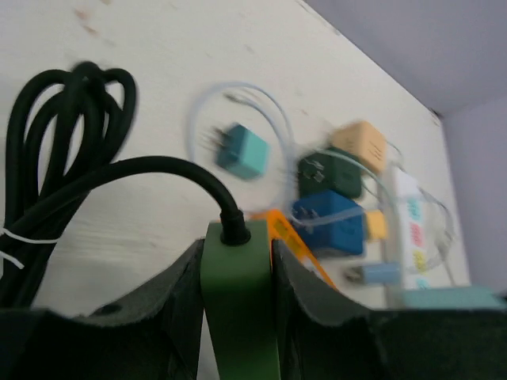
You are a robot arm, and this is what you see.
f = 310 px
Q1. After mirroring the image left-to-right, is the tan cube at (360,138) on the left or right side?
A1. left

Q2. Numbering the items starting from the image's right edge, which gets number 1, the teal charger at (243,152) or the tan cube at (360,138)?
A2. the tan cube

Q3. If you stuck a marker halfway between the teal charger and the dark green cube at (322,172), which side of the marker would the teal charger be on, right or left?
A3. left

